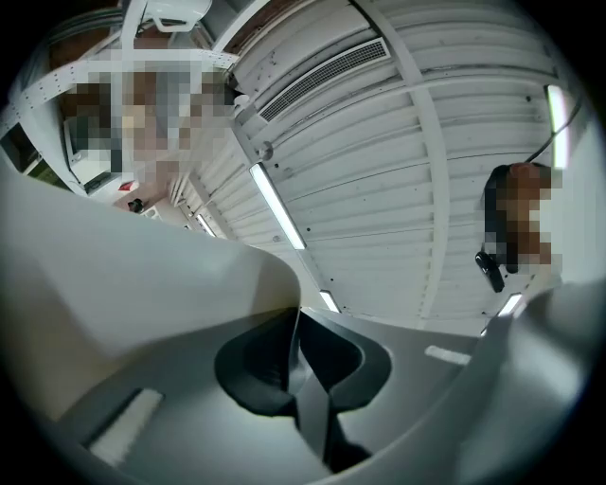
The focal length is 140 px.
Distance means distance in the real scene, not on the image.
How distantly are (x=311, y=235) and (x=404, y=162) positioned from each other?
1558 millimetres

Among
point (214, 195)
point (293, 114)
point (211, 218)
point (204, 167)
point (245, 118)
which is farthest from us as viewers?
point (211, 218)

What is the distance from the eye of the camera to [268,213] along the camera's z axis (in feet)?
7.89

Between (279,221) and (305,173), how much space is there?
67.3cm

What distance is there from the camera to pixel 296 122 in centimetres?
130.0

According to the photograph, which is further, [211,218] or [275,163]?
[211,218]

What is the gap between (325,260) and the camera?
2.45 meters

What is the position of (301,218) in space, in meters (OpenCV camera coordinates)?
(0.022, -0.376, 2.120)

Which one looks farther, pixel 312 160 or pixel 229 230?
pixel 229 230

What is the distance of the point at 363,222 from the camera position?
1715 mm

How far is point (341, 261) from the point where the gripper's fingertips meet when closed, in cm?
231.9

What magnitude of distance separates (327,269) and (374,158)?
6.319 feet

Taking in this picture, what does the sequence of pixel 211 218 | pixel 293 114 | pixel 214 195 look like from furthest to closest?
pixel 211 218
pixel 214 195
pixel 293 114

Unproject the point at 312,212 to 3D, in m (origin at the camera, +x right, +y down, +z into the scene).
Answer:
(0.180, -0.431, 1.967)

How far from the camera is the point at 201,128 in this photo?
137.9 cm

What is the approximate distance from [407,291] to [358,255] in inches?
44.91

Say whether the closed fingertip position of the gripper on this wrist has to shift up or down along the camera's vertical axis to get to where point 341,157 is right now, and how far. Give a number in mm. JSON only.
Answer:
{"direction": "up", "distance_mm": 969}

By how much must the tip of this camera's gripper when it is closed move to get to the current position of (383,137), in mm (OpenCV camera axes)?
(784, -1052, 945)

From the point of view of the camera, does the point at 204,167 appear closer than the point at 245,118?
No

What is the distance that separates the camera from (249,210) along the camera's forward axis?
2.59 meters

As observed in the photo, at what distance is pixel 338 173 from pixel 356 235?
0.85 meters

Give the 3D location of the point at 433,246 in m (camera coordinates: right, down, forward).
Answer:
(1.665, 0.043, 1.409)

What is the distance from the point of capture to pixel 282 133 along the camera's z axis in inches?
56.48

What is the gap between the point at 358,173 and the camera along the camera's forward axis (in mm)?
1389

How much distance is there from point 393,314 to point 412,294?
0.82 metres

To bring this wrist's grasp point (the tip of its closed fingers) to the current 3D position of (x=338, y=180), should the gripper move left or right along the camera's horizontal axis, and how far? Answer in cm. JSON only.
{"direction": "right", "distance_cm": 43.3}

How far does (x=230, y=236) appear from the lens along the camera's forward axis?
11.055 feet
